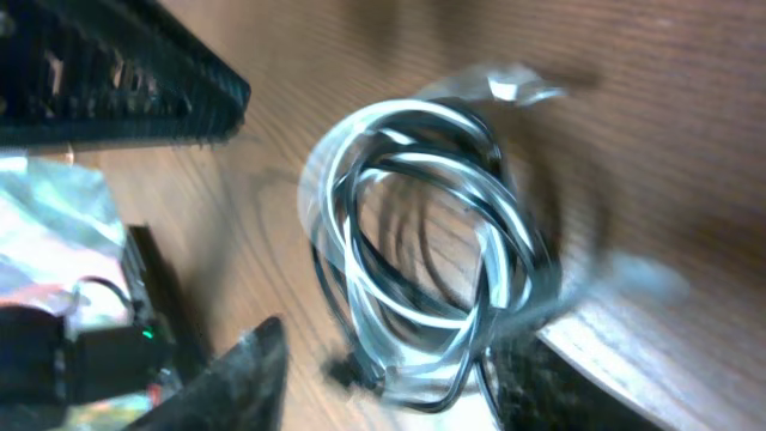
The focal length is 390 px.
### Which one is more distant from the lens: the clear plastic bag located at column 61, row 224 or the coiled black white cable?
clear plastic bag

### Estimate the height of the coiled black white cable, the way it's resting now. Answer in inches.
0.7

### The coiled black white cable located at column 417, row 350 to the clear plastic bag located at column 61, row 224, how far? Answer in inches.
36.0

